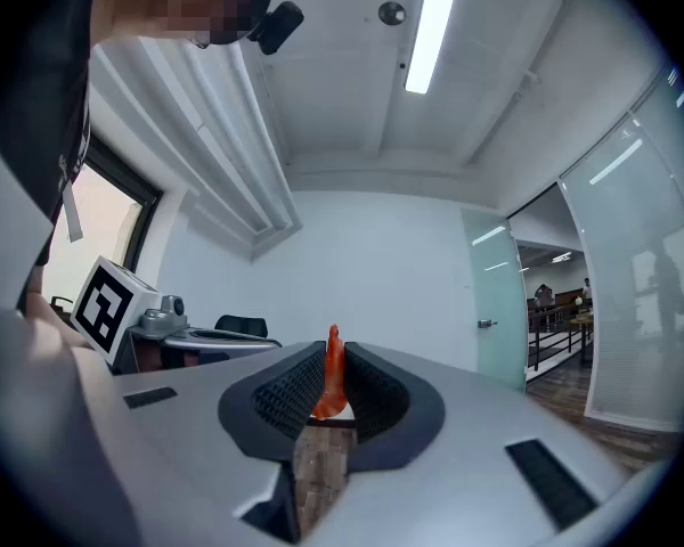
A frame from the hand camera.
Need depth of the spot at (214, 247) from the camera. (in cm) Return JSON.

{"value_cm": 116.9}

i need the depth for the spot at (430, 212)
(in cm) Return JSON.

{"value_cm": 181.4}

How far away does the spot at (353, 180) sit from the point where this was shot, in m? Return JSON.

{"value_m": 2.061}

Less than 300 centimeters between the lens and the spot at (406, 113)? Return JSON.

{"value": true}

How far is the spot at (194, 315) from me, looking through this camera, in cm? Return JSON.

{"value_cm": 95.7}

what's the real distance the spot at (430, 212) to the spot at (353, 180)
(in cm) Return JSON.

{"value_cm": 104.4}

